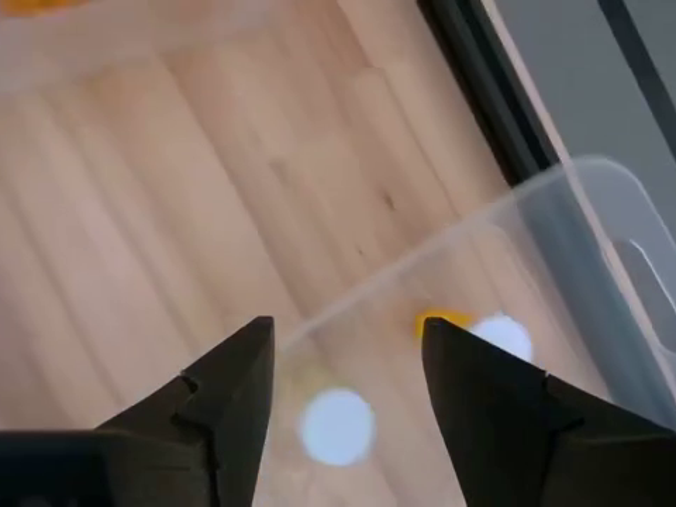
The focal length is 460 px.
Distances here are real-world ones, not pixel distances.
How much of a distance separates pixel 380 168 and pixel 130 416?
18.6 centimetres

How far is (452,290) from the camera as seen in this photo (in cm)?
23.1

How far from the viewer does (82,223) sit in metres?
0.20

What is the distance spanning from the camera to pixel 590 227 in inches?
9.30

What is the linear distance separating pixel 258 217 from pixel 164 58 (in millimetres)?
88

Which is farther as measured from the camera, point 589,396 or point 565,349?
point 565,349

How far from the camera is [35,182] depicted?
197 mm

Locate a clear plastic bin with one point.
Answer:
[596,241]

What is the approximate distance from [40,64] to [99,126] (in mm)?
39

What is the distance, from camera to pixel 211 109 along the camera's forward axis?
0.701 feet

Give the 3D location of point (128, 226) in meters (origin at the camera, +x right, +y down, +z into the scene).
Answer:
(-0.097, -0.013, 0.203)

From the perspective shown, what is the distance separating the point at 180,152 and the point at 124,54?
54 mm

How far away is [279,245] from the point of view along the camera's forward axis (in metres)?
0.22

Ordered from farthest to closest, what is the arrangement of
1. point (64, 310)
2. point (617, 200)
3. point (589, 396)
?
1. point (617, 200)
2. point (64, 310)
3. point (589, 396)

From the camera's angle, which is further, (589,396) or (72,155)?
(72,155)

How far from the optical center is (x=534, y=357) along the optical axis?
237 millimetres

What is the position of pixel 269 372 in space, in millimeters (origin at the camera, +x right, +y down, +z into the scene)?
(-14, 25, 93)

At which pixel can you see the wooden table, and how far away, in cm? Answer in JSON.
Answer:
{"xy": [145, 224], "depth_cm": 20.5}

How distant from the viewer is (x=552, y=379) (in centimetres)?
7.5
